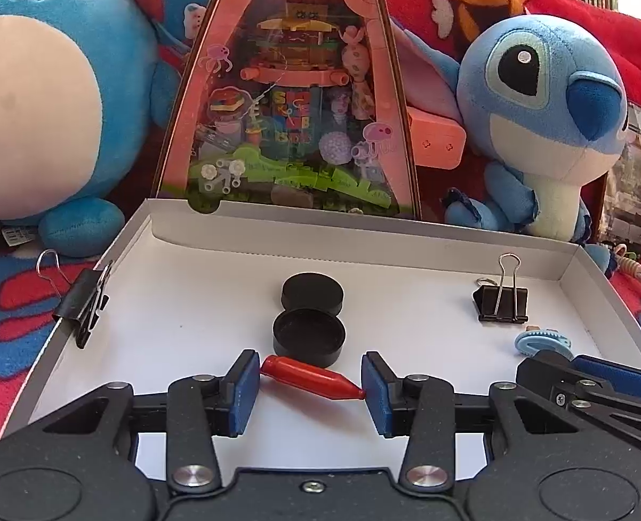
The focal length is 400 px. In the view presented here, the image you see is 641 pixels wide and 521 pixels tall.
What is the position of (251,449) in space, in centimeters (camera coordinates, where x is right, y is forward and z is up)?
(-2.7, 14.3, -7.5)

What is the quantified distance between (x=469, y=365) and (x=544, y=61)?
18.6 cm

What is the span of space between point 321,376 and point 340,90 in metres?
0.158

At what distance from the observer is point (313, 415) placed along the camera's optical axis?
0.527 ft

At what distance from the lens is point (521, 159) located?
23.5cm

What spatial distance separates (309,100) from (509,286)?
176 millimetres

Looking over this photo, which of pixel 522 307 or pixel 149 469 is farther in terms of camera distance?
pixel 522 307

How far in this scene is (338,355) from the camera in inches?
7.20

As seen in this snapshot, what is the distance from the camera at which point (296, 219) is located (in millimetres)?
237

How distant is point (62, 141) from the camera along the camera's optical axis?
17.6 centimetres

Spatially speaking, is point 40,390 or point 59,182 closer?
point 40,390

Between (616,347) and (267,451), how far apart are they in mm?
213

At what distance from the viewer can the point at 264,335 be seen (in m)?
0.193

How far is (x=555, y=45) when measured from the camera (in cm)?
18.9

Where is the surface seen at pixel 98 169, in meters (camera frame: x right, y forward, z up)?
(-0.131, 0.206, 0.054)

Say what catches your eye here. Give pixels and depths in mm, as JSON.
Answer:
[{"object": "shallow white cardboard box", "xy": [582, 270], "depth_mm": 239}, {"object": "black round cap", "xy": [309, 336], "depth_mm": 184}]

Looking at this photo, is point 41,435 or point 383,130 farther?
point 383,130

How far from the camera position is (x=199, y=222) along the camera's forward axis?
23.6 centimetres
